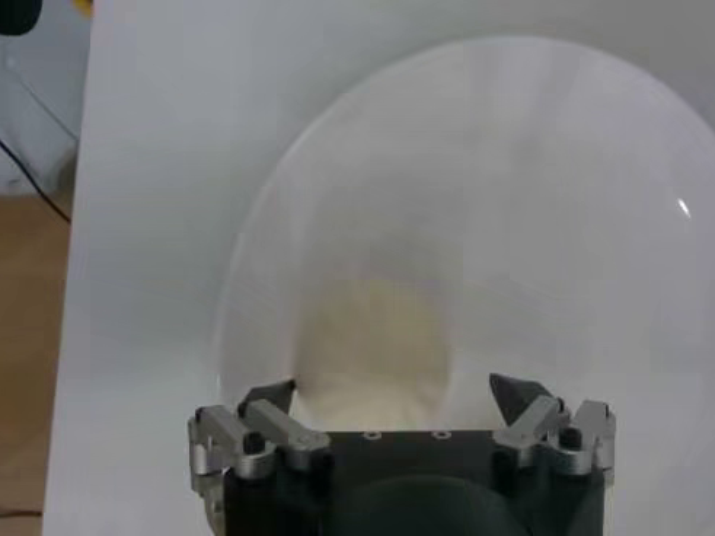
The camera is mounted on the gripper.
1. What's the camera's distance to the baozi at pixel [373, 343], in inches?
approximately 9.8 inches
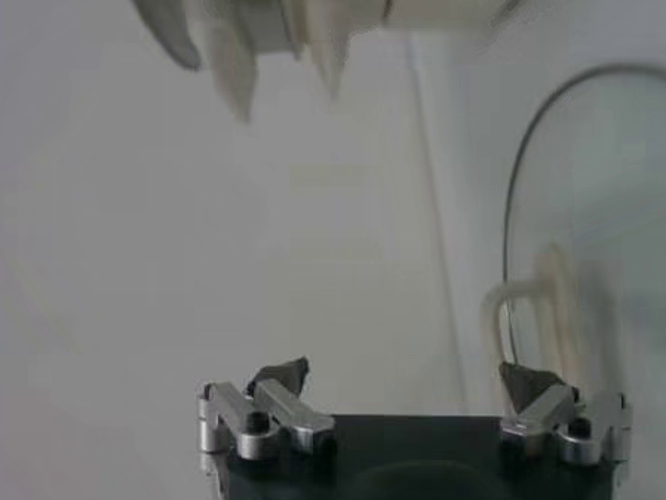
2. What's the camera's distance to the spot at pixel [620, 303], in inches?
approximately 9.5 inches
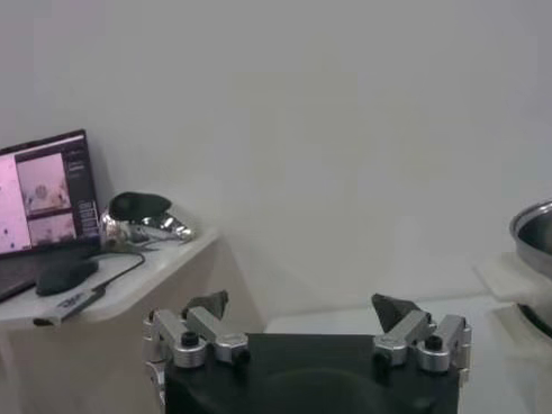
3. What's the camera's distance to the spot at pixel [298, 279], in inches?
approximately 29.8 inches
